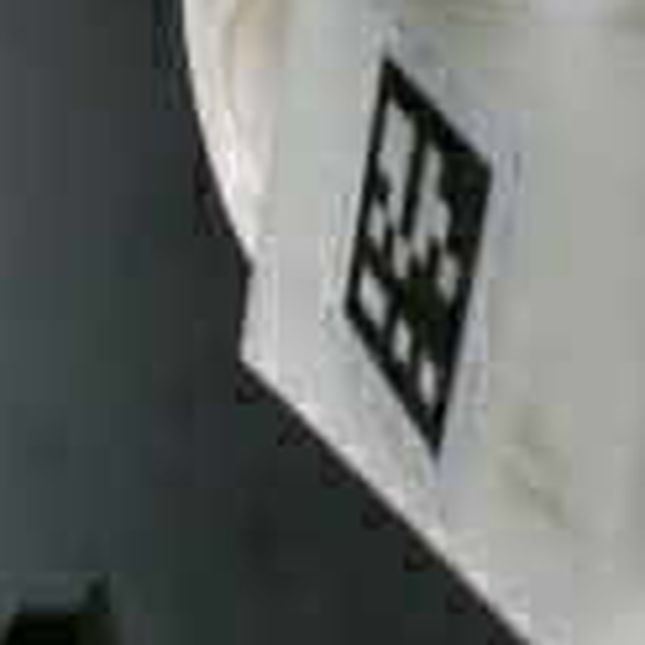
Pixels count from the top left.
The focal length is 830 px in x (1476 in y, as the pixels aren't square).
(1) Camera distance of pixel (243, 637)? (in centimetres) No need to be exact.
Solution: 24 cm.
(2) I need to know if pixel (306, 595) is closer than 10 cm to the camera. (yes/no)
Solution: No.
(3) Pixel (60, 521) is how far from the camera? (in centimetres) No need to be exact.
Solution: 23 cm.
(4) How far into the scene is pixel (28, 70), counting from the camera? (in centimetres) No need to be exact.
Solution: 18 cm.
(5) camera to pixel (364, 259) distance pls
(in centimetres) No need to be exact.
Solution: 10 cm.
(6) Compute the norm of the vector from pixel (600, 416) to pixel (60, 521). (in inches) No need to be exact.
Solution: 7 in.
